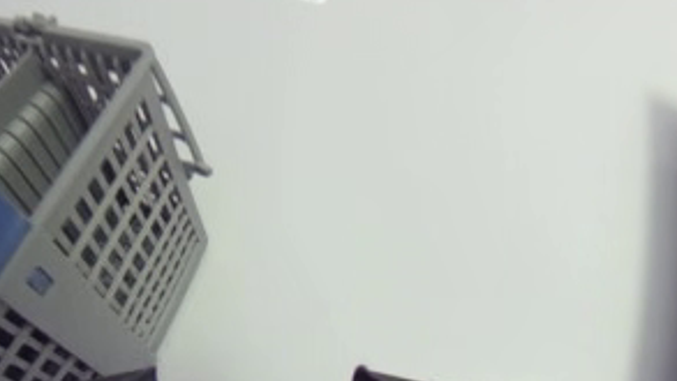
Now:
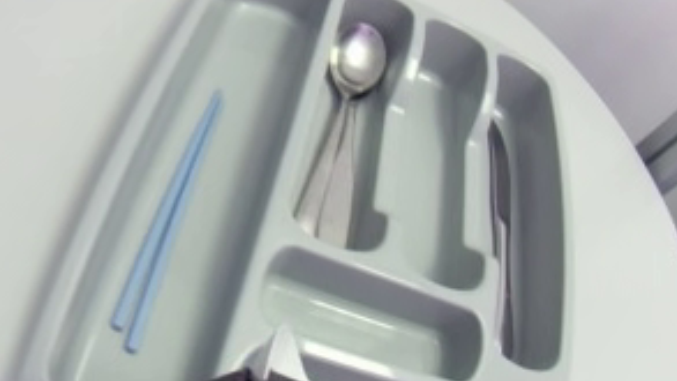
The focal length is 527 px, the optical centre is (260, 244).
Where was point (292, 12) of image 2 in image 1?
out of view
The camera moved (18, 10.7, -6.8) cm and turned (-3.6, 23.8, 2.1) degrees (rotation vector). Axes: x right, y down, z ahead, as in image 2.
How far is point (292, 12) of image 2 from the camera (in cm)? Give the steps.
In image 1: out of view, so can't triangulate
Depth by eye ≈ 38.7 cm
